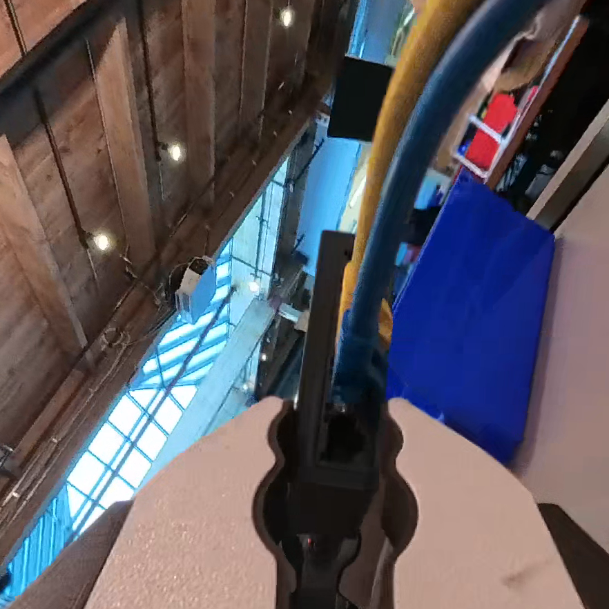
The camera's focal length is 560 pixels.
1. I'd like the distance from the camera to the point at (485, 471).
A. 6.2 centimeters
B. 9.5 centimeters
B. 9.5 centimeters
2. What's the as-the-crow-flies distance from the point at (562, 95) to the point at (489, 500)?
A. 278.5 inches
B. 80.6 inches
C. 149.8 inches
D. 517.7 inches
B. 80.6 inches
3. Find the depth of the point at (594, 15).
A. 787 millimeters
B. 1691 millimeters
A. 787 millimeters
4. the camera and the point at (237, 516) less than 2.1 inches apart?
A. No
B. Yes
A. No
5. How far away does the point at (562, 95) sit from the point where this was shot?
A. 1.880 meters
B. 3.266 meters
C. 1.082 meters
A. 1.880 meters
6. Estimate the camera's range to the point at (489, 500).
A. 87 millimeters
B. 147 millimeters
A. 87 millimeters
